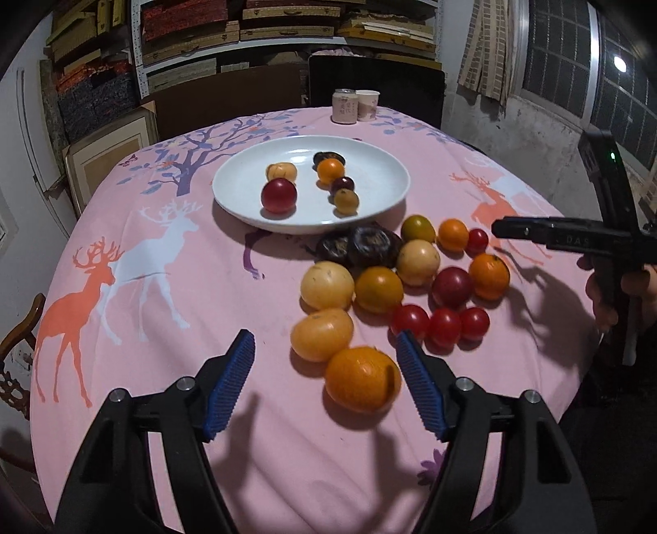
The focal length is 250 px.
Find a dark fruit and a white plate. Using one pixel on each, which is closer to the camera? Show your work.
Dark fruit: at (277, 197), depth ≈ 26.2 cm
White plate: at (380, 175), depth ≈ 34.4 cm
Depths: 26.2 < 34.4
Closer: dark fruit
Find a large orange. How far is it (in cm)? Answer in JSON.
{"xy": [364, 380], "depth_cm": 12.8}
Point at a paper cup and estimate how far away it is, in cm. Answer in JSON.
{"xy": [368, 99], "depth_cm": 53.9}
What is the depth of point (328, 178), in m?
0.309
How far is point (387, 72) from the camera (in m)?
1.157
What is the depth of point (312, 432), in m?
0.139
